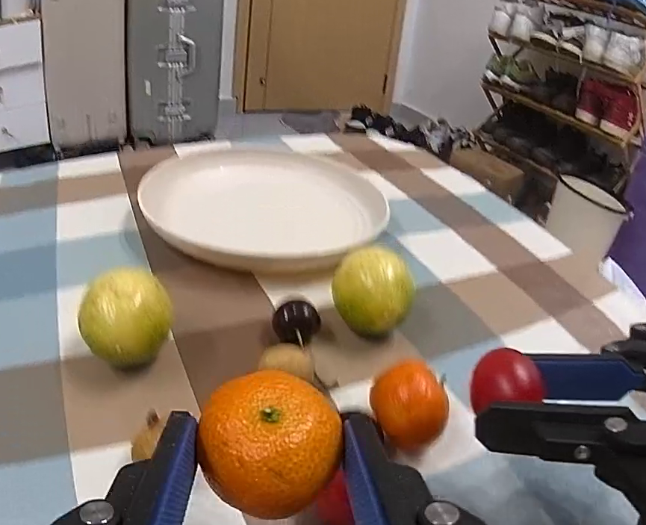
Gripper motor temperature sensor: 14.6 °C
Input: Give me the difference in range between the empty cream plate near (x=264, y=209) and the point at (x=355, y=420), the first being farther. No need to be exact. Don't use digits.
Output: Twenty-six centimetres.
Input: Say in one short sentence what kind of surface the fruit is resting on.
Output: The fruit is resting on a table covered with a cloth.
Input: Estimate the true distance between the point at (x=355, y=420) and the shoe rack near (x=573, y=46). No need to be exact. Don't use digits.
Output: One hundred sixty centimetres.
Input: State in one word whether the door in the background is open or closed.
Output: Closed
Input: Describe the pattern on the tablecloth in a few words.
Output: Checks in blue, brown and white
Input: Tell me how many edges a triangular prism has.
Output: A triangular prism has nine edges.
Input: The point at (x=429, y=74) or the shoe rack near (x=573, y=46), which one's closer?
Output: The shoe rack near (x=573, y=46).
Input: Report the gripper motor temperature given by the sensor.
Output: The gripper motor temperature is 14.6 °C.
